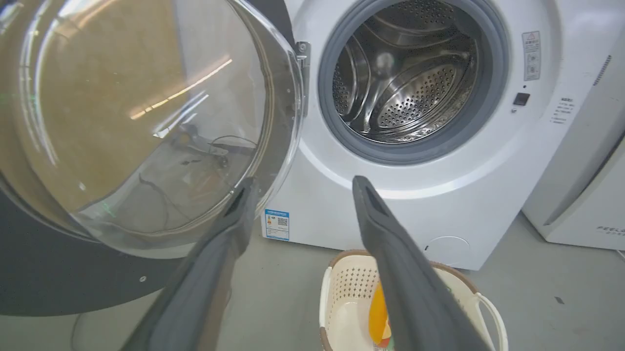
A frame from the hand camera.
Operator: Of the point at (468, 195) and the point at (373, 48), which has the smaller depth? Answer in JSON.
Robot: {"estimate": "point at (468, 195)"}
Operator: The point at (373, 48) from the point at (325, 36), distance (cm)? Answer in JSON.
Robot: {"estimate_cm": 38.7}
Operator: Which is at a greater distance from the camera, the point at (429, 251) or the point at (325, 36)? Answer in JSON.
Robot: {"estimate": "point at (429, 251)"}
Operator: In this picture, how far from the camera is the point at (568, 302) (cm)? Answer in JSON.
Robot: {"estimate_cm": 58.4}
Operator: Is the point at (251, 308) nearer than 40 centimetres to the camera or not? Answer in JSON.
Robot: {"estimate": false}
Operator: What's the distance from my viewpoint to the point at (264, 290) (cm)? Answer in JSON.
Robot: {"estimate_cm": 60.5}
